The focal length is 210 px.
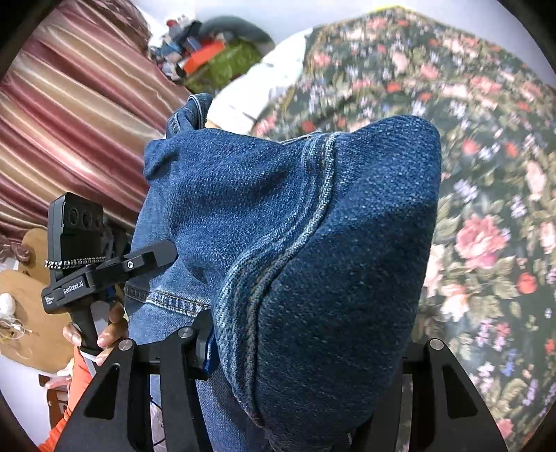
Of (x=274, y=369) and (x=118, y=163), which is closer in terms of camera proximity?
(x=274, y=369)

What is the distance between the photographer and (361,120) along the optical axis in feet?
0.919

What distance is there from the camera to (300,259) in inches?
2.55

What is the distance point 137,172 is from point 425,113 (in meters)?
1.670

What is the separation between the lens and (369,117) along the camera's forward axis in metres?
0.273

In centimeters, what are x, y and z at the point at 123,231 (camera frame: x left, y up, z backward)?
(99.7, 2.2, -109.8)

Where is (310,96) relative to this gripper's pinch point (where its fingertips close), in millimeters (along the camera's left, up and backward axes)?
(-61, 316, -234)

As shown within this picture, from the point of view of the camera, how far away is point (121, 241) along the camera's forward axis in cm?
105.3

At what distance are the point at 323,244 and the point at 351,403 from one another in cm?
5.5

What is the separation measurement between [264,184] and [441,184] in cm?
22.6

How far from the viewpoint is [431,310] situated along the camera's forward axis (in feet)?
0.525

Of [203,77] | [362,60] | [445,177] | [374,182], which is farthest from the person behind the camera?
[203,77]

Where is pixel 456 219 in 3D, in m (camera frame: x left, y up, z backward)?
(-0.191, 0.016, -0.173)

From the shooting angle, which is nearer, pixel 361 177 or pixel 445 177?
pixel 361 177

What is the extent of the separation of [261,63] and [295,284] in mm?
773

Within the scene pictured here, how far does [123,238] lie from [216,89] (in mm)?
1185

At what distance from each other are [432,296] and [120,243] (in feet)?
4.704

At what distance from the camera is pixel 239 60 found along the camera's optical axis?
3.585 feet

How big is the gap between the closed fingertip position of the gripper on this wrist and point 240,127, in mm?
451

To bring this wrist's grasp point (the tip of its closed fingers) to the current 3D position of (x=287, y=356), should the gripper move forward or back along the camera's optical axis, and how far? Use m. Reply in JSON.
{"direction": "back", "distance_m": 0.069}

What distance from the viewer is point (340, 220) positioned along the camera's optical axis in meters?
0.061

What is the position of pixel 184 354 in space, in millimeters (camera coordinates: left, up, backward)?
(36, -44, -65)

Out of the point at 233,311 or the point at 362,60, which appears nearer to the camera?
the point at 233,311

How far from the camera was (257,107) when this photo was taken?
0.451 meters

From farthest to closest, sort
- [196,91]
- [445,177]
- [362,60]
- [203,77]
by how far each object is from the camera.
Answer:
[196,91] → [203,77] → [362,60] → [445,177]

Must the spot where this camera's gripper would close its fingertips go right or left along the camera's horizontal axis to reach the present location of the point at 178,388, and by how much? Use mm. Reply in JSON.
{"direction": "left", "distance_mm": 31}

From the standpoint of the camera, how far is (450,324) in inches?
5.48
